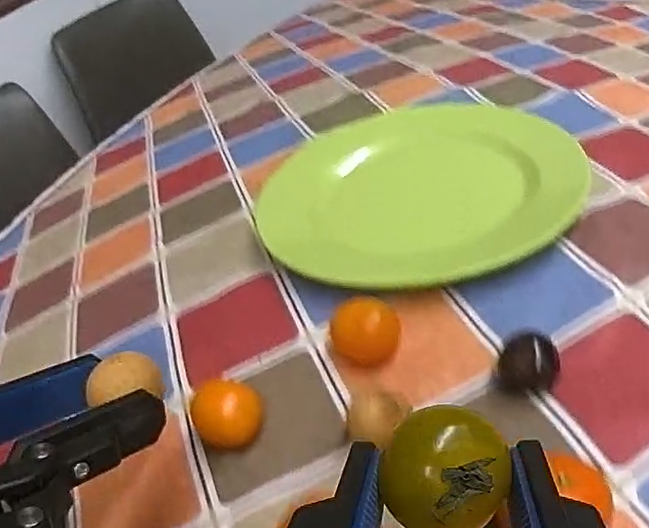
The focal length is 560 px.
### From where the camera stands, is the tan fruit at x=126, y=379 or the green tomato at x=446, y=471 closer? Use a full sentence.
Of the tan fruit at x=126, y=379 and the green tomato at x=446, y=471, nearest the camera position is the green tomato.

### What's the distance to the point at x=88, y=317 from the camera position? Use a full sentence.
Measured from the camera, the point at x=88, y=317 is 37.1 centimetres away.

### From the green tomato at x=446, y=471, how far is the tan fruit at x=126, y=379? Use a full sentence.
In the real scene, the green tomato at x=446, y=471 and the tan fruit at x=126, y=379 are separated by 11.4 centimetres, point to point.

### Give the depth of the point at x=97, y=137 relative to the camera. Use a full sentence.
Along the camera's viewing axis, the point at x=97, y=137 is 108.6 centimetres out.

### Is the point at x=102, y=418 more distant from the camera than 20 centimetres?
no

